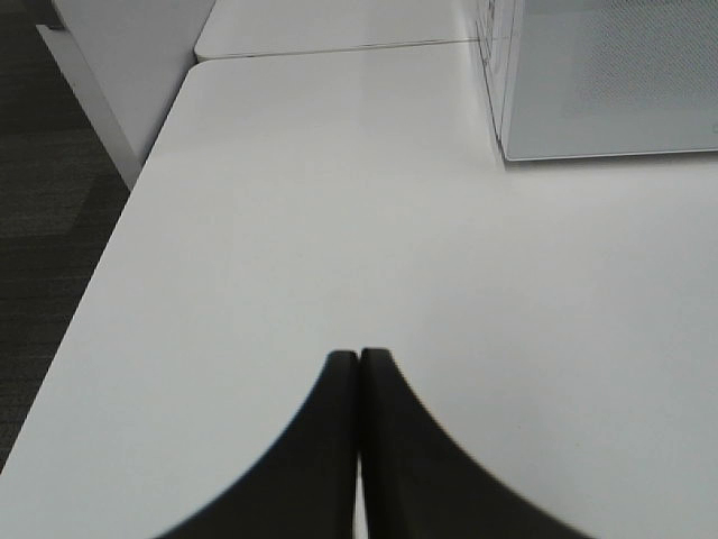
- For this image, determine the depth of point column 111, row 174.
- ~74.8 inches
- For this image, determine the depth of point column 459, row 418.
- ~14.6 inches
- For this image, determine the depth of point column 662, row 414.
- ~14.1 inches
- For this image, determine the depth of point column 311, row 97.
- ~25.3 inches
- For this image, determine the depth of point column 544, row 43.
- ~16.5 inches
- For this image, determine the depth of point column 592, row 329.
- ~15.9 inches
